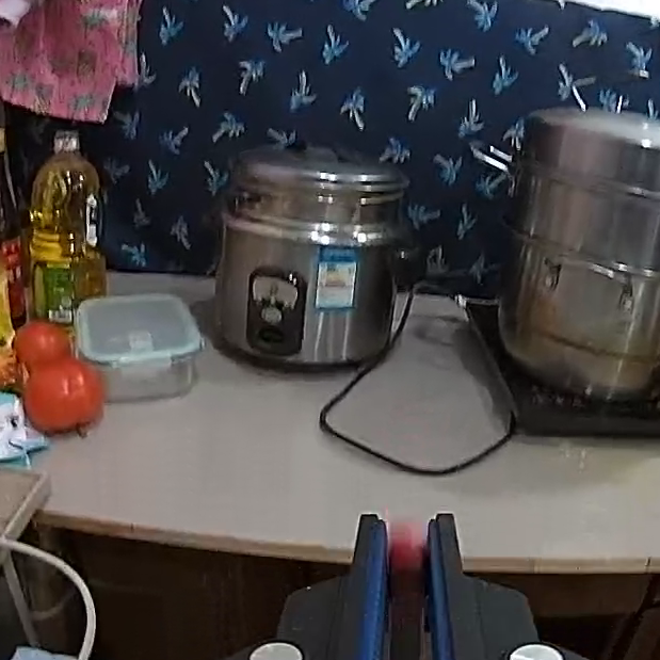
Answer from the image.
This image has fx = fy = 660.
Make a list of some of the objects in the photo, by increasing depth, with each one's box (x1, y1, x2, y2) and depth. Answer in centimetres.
1. red tomato: [22, 357, 104, 434], 61.7 cm
2. red tomato: [14, 320, 73, 373], 66.0 cm
3. clear plastic container: [75, 294, 203, 402], 69.8 cm
4. silver rice cooker: [215, 148, 412, 368], 75.1 cm
5. cooking oil bottle: [28, 129, 107, 328], 78.2 cm

